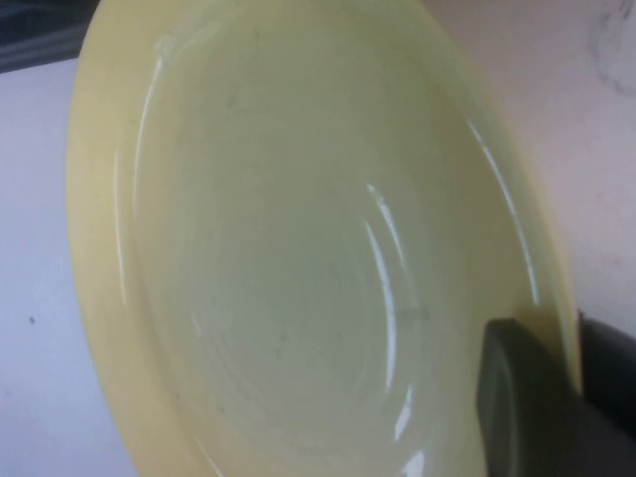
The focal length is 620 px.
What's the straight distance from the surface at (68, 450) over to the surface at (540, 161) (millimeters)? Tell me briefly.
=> Looks like 244 mm.
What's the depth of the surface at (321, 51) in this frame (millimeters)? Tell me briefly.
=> Somewhere near 174 mm.
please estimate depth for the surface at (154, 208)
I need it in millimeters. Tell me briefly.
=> Looks like 221 mm.
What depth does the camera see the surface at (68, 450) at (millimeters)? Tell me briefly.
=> Its depth is about 285 mm.
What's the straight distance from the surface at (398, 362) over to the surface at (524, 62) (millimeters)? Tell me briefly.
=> Somewhere around 87 mm.
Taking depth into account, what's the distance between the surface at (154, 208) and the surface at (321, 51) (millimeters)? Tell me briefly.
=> Looks like 86 mm.
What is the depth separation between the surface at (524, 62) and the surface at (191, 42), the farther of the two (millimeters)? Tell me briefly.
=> Depth difference is 37 mm.
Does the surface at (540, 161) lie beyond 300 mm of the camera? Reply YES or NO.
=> NO.
